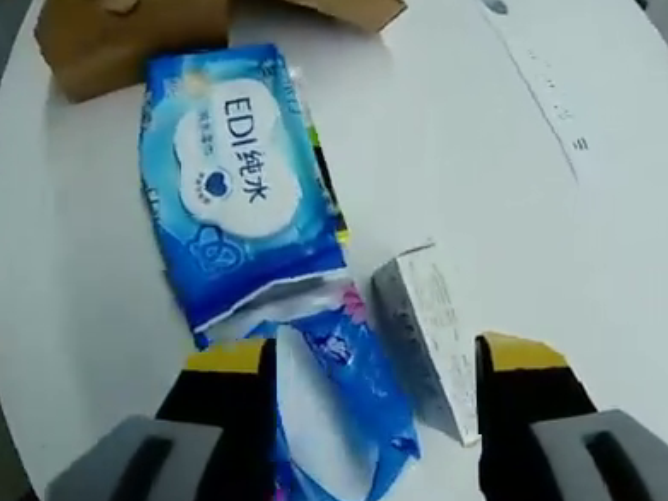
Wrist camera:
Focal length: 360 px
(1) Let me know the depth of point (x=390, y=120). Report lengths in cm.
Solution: 27.6 cm
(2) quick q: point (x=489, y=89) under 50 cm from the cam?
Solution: yes
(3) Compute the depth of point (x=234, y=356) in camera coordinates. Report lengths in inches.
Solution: 4.0 in
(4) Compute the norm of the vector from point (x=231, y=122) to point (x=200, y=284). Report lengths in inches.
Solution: 4.1 in
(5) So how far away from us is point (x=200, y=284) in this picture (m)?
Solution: 0.195 m
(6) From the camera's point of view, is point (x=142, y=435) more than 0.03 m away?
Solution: yes
